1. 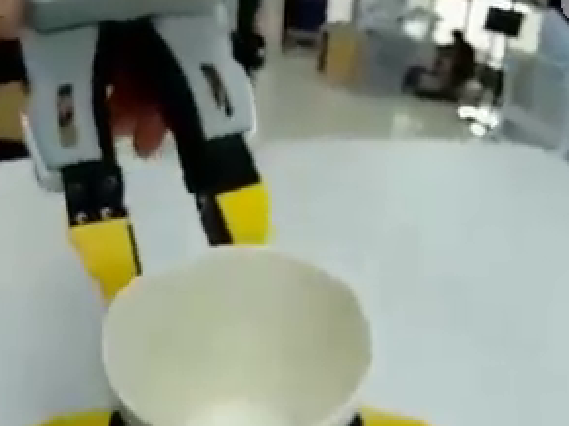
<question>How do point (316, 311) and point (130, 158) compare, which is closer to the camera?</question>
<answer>point (316, 311)</answer>
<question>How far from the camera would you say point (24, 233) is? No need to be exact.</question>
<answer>14 inches</answer>
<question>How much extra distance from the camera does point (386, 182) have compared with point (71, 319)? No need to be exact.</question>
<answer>12 inches</answer>
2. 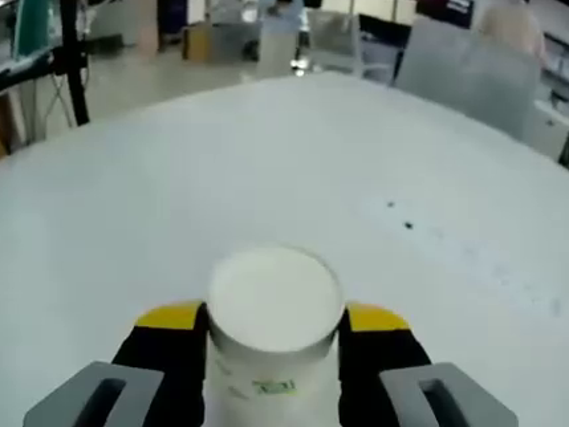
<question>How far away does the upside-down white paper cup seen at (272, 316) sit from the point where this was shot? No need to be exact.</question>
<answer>4 inches</answer>
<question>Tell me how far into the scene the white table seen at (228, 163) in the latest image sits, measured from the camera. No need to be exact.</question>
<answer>13 inches</answer>
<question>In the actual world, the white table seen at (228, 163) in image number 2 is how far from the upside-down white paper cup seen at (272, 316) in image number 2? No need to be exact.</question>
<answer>10 inches</answer>
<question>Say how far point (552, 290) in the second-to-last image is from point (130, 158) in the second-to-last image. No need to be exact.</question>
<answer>22 inches</answer>
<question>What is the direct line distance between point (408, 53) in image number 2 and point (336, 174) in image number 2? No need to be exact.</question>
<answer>26 inches</answer>
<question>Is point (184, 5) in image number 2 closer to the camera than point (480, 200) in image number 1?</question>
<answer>nope</answer>
